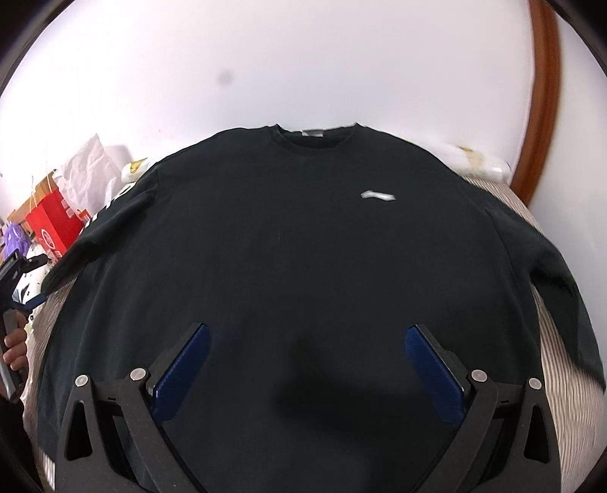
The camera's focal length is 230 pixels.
depth from camera for the point at 420,115
No need to be exact. Answer in a sentence.
The point at 420,115 sits about 0.36 meters away.
The point at 461,237 is how far from the camera? No need to be exact. Tell me briefly.
0.23 meters, roughly.
Q: distance between the point at 461,237 and the point at 420,115? No need to be exact. Answer in a sentence.
I'd say 0.30 meters.
Q: distance between the point at 253,246 and the point at 189,292? No need to be exact. Tell me briefly.
Best guess: 0.08 meters.
Camera distance of the point at 253,246? No need to be exact. Answer in a sentence.
The camera is 0.24 meters from the point at 253,246.
Work out whether the point at 259,440 or the point at 215,302 is the more distant one. Answer in a sentence.
The point at 215,302 is deeper.
What is the direct line distance between the point at 259,440 and the point at 215,302? No need to be exact. Tell me briefly.
approx 0.13 meters
